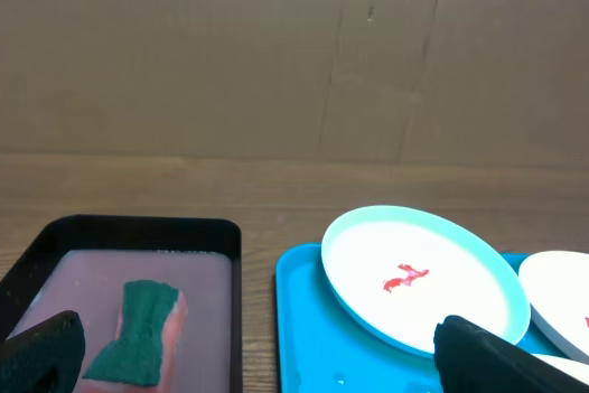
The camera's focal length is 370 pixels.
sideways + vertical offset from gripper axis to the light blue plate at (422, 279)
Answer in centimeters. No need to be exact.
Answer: 16 cm to the right; 15 cm down
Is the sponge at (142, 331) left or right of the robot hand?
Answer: left
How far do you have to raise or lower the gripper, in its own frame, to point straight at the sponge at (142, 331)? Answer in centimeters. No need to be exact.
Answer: 12 cm down
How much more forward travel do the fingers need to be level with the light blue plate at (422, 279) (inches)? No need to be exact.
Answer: roughly 8 in
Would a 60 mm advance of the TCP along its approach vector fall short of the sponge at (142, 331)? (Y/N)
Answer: Y
